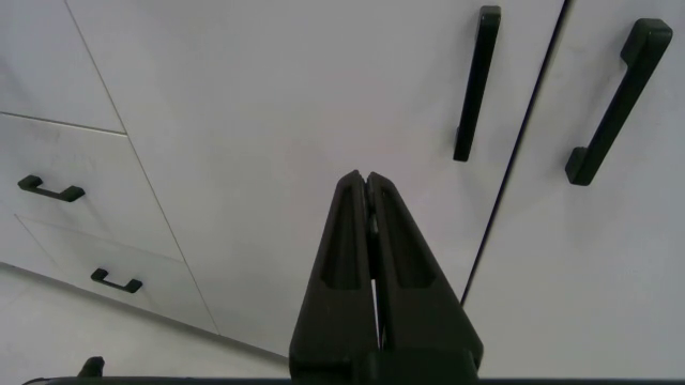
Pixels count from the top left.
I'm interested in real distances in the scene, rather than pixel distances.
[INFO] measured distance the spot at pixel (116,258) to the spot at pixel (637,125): 64.6 cm.
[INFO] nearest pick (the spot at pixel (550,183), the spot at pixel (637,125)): The spot at pixel (637,125).
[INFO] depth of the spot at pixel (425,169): 26.1 cm.
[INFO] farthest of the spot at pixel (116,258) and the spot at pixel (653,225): The spot at pixel (116,258).
